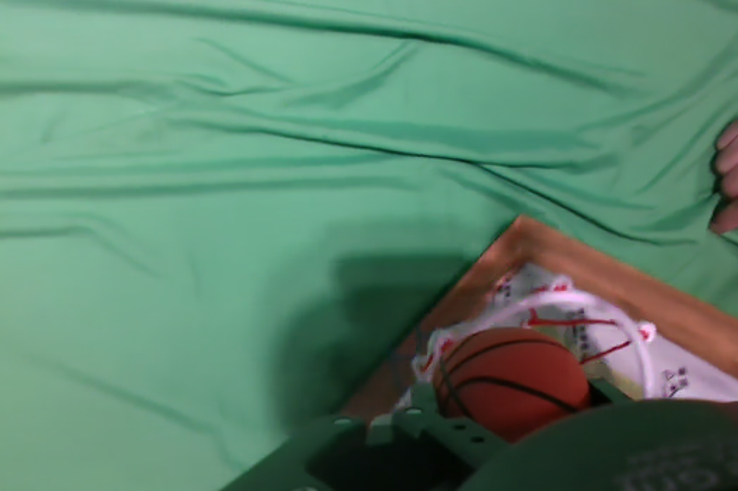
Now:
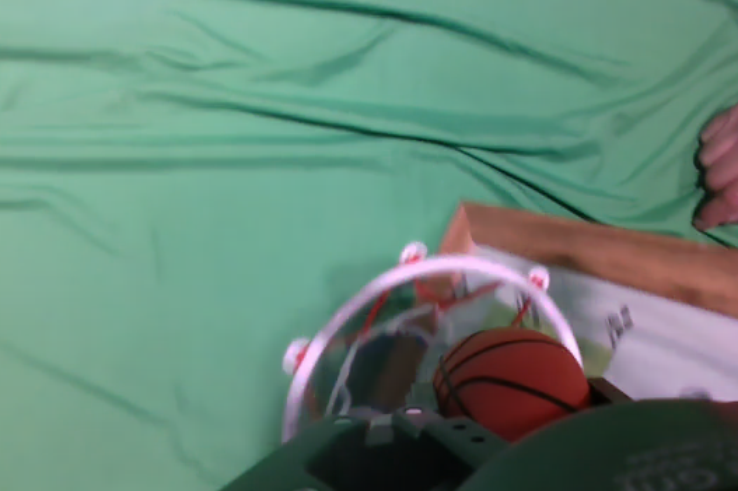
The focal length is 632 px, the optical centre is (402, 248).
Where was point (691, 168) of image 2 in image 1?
[707, 174]
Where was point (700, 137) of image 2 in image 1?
[717, 144]
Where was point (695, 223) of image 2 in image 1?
[711, 227]
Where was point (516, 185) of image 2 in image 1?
[537, 198]
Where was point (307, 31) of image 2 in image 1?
[333, 54]
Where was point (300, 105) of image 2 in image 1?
[327, 127]
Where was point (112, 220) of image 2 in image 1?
[150, 244]
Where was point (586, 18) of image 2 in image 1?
[604, 31]
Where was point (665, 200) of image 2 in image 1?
[682, 207]
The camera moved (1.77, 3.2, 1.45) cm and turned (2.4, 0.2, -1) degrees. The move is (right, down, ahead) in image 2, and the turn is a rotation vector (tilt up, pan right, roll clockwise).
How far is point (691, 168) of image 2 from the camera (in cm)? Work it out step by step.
Same point in image 1: (707, 174)
Lens distortion: small
Without the rotation = (707, 174) rotated by (-2.4, -0.2, 1) degrees = (704, 206)
Parallax in y = 206 − 168 = 38 px
Pixels from centre = 206 − 248 = -42 px
Depth = (focal length × move down − pixels from centre × move ahead) / parallax = (632 × 3.2 − (-42) × 1.45) / 38 = (2022.4 − (-60.9)) / 38 = 2083.3 / 38 = 54.8 cm
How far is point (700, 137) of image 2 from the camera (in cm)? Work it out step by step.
Same point in image 1: (717, 144)
Lens distortion: small
Without the rotation = (717, 144) rotated by (-2.4, -0.2, 1) degrees = (714, 177)
Parallax in y = 177 − 137 = 40 px
Pixels from centre = 177 − 248 = -71 px
Depth = (focal length × move down − pixels from centre × move ahead) / parallax = (632 × 3.2 − (-71) × 1.45) / 40 = (2022.4 − (-102.95)) / 40 = 2125.35 / 40 = 53.1 cm
